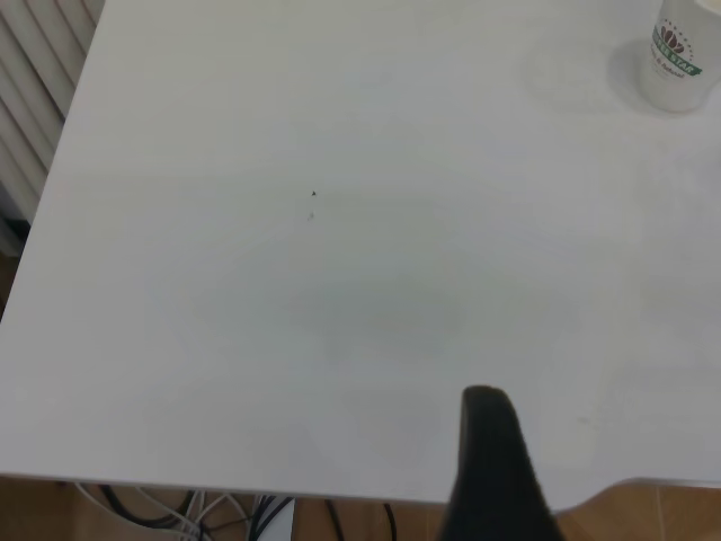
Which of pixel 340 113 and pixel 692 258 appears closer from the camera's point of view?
pixel 692 258

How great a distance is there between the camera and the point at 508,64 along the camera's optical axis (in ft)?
2.050

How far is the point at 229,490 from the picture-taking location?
47.0 cm

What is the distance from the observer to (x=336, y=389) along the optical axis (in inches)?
19.51

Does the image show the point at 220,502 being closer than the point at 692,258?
No

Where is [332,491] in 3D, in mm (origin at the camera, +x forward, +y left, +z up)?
(466, 24, -144)

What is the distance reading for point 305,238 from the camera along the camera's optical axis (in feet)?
1.804

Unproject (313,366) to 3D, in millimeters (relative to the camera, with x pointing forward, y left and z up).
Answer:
(503, 40, -64)

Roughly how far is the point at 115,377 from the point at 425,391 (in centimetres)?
22.4

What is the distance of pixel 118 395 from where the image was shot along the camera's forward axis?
49.6cm

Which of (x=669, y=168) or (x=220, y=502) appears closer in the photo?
(x=669, y=168)

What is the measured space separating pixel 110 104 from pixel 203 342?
0.805 feet

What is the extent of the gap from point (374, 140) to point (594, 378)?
26.3 cm

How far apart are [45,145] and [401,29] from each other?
0.766 metres

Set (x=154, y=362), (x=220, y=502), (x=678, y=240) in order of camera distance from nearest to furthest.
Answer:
(x=154, y=362) < (x=678, y=240) < (x=220, y=502)

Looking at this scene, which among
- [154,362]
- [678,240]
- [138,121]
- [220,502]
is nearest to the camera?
[154,362]

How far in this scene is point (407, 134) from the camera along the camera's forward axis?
593mm

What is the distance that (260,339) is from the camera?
0.513m

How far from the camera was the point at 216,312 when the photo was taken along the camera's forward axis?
1.714 ft

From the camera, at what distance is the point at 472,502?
89mm

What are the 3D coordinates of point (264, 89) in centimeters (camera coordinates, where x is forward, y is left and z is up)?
(61.6, 9.2, 16.8)

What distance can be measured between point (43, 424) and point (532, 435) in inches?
13.41

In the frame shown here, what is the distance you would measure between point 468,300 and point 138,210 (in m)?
0.275
